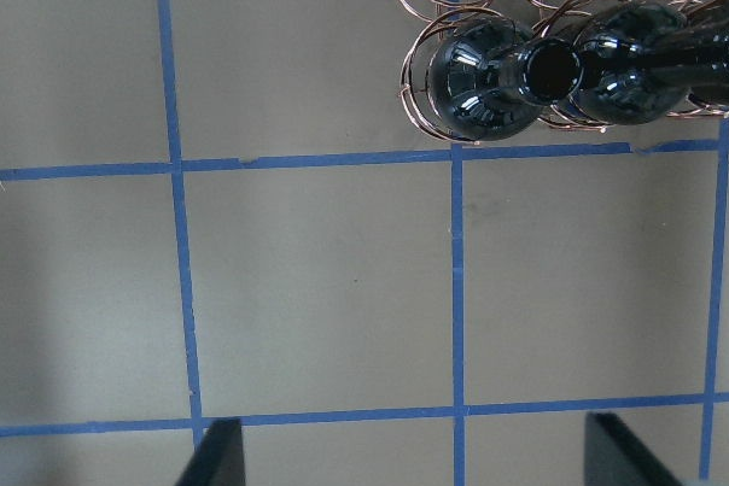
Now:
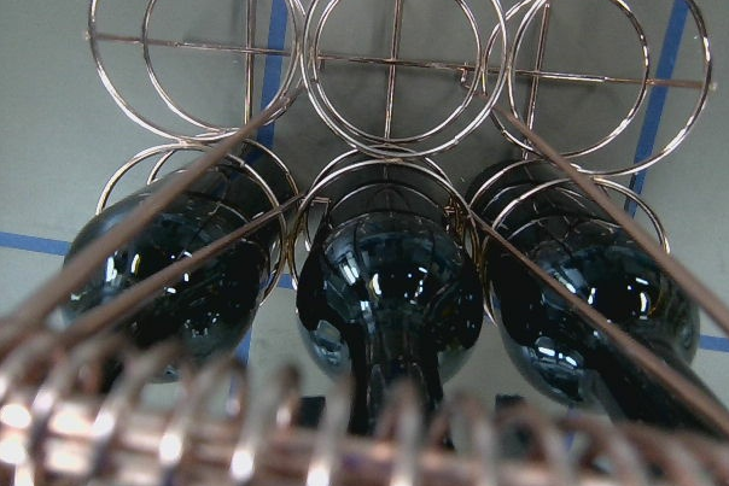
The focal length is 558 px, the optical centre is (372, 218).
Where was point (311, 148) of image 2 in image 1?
hidden
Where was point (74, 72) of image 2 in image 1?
[310, 24]
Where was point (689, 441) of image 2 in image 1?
out of view
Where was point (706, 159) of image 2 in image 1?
out of view
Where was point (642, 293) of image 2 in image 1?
out of view
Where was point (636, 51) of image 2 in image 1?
out of view
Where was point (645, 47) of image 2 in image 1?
out of view
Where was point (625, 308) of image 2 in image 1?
out of view
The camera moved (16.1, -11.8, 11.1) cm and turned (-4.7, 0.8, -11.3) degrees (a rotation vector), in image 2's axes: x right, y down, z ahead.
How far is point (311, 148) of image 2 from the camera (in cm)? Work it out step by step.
Match in image 1: hidden, so can't triangulate
Depth by eye ~ 35.0 cm
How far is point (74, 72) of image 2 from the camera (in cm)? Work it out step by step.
Match in image 1: (310, 24)
Lens distortion: small
With the camera's turn undone = (310, 24) rotated by (4.7, -0.8, 11.3) degrees = (345, -39)
Shift in x = 345 - 74 = 271 px
Pixels from centre = 345 - 372 = -27 px
Depth = (focal length * move right - pixels from centre * move ahead) / shift = (558 * 16.1 - (-27) * 11.1) / 271 = (8983.8 - (-299.7)) / 271 = 9283.5 / 271 = 34.3 cm
